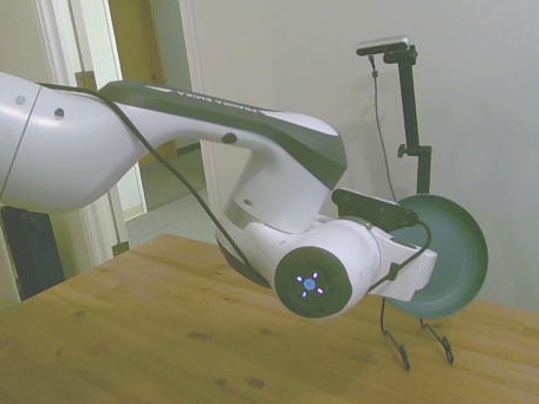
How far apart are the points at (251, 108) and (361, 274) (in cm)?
19.7
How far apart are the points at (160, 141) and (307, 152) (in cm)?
14.3
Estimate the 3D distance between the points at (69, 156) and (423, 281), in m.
0.43
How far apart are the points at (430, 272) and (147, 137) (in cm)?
38.3
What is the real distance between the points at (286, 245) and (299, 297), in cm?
4.9
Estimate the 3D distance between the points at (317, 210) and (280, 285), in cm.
9.7
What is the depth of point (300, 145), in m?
0.45
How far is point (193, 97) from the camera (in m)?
0.43
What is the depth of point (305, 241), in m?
0.43
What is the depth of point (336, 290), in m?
0.41
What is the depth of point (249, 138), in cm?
44.0
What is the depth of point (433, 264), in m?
0.56
